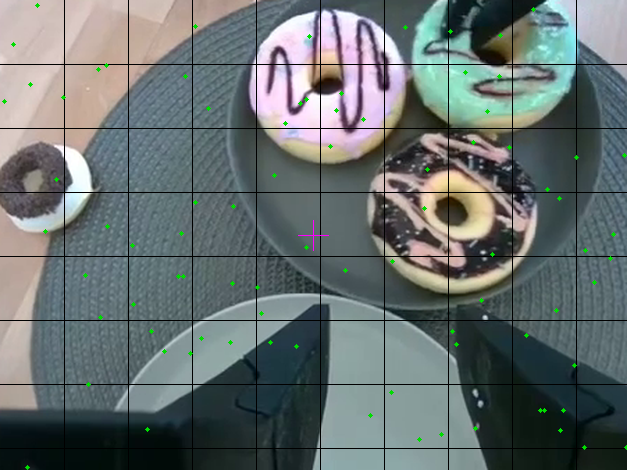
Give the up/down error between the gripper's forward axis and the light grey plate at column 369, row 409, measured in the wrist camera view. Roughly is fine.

95 millimeters down

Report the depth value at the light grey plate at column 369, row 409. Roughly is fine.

about 221 millimeters

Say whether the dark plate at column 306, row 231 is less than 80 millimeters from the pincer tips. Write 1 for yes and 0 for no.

0

